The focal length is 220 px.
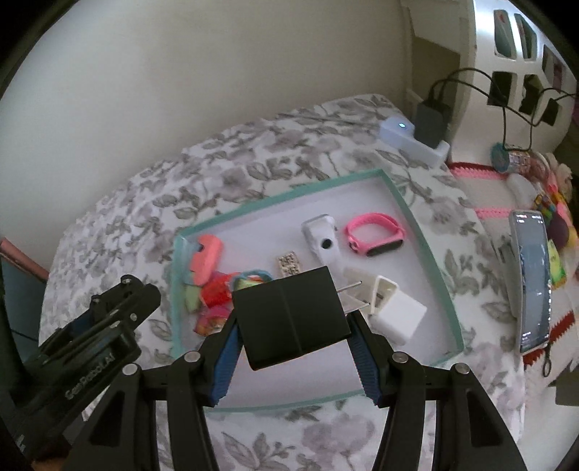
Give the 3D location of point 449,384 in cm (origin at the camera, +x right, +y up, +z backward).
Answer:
(5.6, -4.6, -5.5)

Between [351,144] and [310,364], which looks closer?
[310,364]

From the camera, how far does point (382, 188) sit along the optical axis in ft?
0.86

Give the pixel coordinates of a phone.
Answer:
[532, 275]

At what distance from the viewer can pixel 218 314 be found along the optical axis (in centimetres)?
20.5

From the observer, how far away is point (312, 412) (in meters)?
0.18

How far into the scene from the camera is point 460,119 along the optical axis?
210 millimetres

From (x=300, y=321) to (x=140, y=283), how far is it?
0.396ft

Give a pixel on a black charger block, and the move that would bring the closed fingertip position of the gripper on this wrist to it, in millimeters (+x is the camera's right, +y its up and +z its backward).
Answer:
(291, 321), offset (-2, 6, 29)

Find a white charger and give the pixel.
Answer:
[396, 312]

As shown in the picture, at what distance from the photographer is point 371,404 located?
168 millimetres

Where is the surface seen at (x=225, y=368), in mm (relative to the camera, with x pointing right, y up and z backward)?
(-27, -45, -77)

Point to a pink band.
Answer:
(375, 236)

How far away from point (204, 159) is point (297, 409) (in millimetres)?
454

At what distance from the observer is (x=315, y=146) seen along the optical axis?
336mm

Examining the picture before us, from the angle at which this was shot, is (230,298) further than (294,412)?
Yes

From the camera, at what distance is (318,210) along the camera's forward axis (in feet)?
0.91

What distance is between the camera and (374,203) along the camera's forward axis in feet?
0.86

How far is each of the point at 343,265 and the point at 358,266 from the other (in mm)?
17

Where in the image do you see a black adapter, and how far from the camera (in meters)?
(432, 124), 0.219 meters

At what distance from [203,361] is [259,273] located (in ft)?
0.38

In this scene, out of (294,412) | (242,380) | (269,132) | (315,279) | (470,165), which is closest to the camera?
(315,279)

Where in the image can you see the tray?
[416,221]
